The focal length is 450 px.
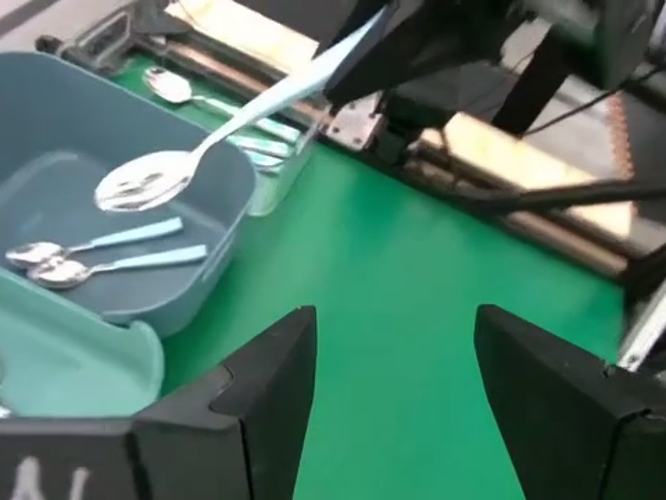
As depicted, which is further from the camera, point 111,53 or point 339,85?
point 111,53

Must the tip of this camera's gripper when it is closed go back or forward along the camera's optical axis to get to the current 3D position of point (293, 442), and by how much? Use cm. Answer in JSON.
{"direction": "back", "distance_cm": 2.5}

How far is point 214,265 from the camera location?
0.392m

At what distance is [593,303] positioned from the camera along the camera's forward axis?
1.795 feet

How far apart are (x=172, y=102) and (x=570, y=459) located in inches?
23.38

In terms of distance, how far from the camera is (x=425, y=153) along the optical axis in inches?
23.52

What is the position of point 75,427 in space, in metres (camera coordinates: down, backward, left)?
(0.014, -0.036, 0.020)

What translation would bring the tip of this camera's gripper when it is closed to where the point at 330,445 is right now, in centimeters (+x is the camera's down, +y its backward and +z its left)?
(15.9, -30.2, 1.7)

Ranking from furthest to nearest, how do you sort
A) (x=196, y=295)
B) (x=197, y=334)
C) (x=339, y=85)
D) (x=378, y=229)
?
(x=378, y=229) → (x=197, y=334) → (x=196, y=295) → (x=339, y=85)

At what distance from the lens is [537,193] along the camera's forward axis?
520 mm

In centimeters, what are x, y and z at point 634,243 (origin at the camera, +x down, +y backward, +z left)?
(-0.9, -58.4, -40.8)

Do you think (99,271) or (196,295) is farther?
(99,271)

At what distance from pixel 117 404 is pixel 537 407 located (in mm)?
403

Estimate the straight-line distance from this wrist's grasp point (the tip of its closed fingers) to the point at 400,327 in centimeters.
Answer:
38.3

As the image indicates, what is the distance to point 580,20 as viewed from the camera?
0.489 ft

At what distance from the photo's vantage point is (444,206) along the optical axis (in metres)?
0.579

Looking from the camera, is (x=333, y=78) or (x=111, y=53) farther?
(x=111, y=53)

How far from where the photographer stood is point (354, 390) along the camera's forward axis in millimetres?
440

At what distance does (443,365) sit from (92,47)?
0.537m

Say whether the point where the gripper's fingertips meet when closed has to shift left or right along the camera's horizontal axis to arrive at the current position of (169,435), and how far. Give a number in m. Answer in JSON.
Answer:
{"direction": "left", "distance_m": 0.030}

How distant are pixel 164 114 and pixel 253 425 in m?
0.420

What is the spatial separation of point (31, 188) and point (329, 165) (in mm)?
327

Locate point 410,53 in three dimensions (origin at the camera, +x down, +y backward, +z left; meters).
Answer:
(-0.086, -0.195, -0.034)

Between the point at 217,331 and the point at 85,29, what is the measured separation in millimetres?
379

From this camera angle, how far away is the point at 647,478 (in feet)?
0.165

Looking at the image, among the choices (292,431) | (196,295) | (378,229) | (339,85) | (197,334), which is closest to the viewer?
(292,431)

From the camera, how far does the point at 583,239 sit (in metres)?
0.587
